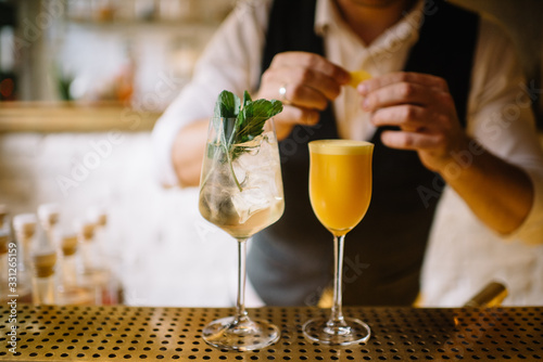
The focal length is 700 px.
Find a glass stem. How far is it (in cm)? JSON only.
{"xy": [338, 282], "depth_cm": 62.0}
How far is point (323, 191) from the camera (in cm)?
62.8
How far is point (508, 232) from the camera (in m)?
0.928
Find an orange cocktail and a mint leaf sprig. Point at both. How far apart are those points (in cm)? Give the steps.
Orange cocktail: pixel (340, 218), depth ≈ 62.5 cm
Mint leaf sprig: pixel (242, 121), depth ≈ 55.9 cm
Gap in the image plane ≈ 11.7 cm
Depth gap = 62.5 − 55.9 = 6.6 cm
Straight-line distance = √(gap in the image plane² + depth gap²) = √(11.7² + 6.6²) = 13.4 cm
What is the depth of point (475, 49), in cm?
92.9
